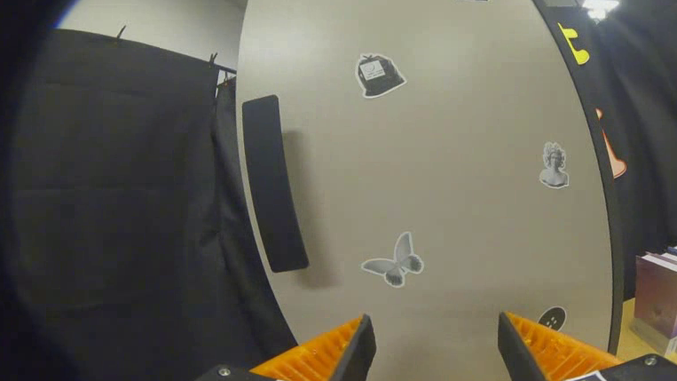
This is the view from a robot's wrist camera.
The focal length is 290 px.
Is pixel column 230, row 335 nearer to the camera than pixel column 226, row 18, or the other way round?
pixel column 230, row 335
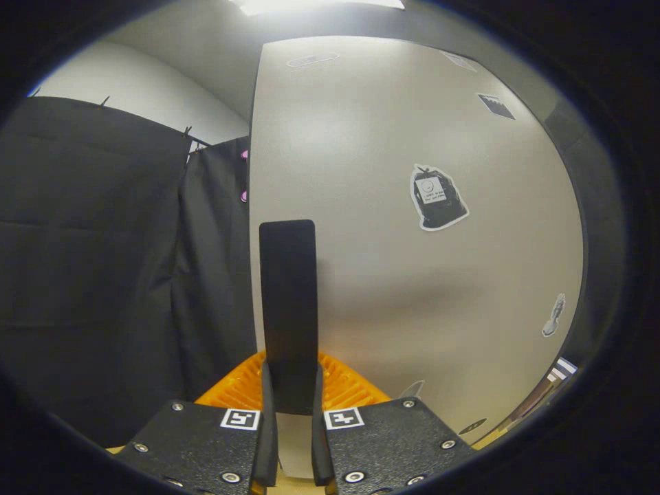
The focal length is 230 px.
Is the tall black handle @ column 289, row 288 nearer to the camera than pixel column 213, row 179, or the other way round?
tall black handle @ column 289, row 288
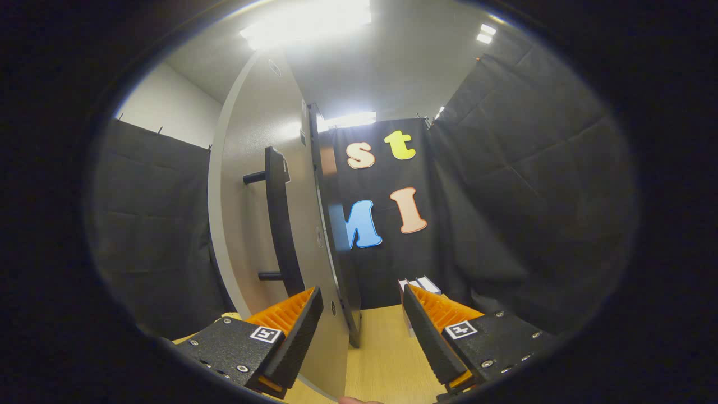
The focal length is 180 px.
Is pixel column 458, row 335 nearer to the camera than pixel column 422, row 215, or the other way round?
pixel column 458, row 335
